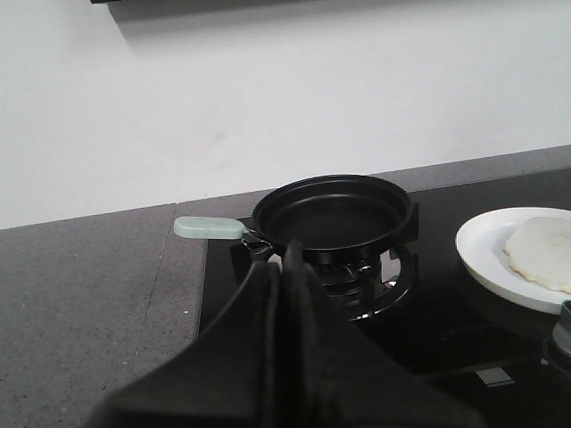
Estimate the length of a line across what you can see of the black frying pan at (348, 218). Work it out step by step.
True span ~ 22.3 cm
Edge pixels: (175, 226), (411, 216)
Span in pixels = sqrt((411 - 175)**2 + (226 - 216)**2) = 236 px
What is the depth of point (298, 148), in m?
0.718
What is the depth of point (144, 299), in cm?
49.9
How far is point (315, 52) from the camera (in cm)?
65.4
